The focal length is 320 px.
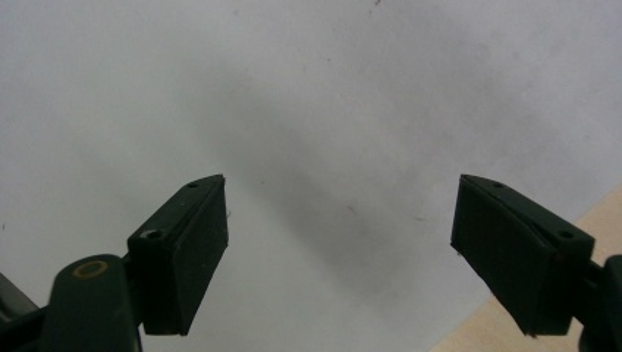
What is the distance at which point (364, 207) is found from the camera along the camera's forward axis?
0.13 m

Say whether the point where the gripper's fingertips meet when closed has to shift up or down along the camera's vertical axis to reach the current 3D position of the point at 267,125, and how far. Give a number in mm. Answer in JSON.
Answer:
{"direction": "up", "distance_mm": 29}

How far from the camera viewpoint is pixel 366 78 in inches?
4.94

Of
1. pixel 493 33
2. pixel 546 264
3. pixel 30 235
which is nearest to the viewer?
pixel 546 264

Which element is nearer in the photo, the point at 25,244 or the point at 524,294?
the point at 524,294

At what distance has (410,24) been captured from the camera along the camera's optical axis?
122mm

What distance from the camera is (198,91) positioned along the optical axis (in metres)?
0.13

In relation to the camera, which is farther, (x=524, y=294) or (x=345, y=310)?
(x=345, y=310)

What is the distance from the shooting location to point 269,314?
0.466 feet

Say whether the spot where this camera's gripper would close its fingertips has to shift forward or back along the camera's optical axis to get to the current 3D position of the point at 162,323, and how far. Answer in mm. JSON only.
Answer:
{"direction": "back", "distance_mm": 44}

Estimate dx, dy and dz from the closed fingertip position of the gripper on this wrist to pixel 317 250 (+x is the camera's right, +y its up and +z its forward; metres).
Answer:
(-0.006, -0.023, 0.024)

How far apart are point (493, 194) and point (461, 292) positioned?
0.229 ft

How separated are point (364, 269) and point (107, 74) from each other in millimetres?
137

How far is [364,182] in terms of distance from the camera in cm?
13.1

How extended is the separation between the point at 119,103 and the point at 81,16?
38 mm

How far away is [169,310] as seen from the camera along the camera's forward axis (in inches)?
2.63

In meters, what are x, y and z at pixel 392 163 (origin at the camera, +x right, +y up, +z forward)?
(0.033, 0.005, 0.129)

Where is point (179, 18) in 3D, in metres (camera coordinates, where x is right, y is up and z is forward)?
(-0.053, 0.064, 0.128)

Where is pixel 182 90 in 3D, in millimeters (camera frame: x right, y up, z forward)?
(-53, 36, 132)

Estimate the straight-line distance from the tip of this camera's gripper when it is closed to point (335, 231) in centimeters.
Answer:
2.7

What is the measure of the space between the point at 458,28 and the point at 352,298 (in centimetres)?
11.7

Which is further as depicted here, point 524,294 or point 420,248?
point 420,248

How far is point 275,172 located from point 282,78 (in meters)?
0.04

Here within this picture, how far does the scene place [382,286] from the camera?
0.14 meters

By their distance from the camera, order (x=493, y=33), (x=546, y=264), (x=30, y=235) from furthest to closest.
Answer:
(x=30, y=235) → (x=493, y=33) → (x=546, y=264)

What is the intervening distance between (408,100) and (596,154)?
0.07m

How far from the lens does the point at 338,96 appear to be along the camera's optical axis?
0.13 metres
